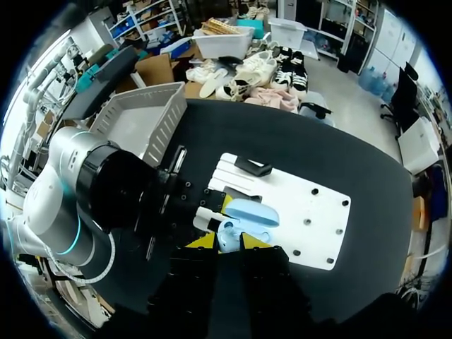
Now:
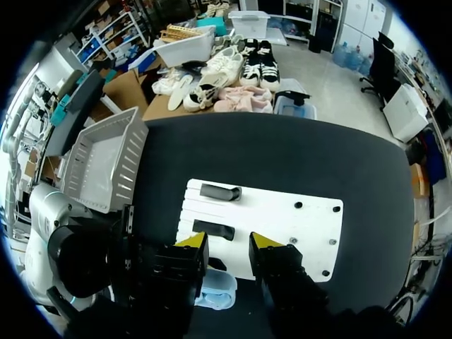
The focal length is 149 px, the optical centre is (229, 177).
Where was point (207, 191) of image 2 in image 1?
[240, 163]
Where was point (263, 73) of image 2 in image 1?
[294, 81]
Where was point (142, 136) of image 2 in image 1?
[181, 109]
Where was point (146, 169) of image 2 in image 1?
[180, 138]
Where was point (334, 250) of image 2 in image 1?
[339, 239]
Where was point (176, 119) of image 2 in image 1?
[215, 102]
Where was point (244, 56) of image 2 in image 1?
[277, 62]
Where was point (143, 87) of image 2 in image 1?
[174, 73]
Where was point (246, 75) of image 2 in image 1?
[277, 80]
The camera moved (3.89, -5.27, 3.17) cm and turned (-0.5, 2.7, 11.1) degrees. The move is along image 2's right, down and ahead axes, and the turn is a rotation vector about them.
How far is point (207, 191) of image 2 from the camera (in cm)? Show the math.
Same point in image 1: (240, 163)
Lens distortion: small
Without the rotation = (240, 163) rotated by (0.5, -2.7, -11.1) degrees = (230, 161)
Shift in y = 161 - 191 = -30 px
Pixels from centre = 161 - 177 = -16 px
Depth = (focal length × move down - pixels from centre × move ahead) / shift = (149 × (-5.27) - (-16) × 3.17) / (-30) = (-785.23 - (-50.72)) / (-30) = -734.51 / (-30) = 24.5 cm
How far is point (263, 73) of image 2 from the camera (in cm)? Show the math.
Same point in image 1: (294, 81)
Lens distortion: too large to triangulate
Depth by eye ≈ 59.6 cm
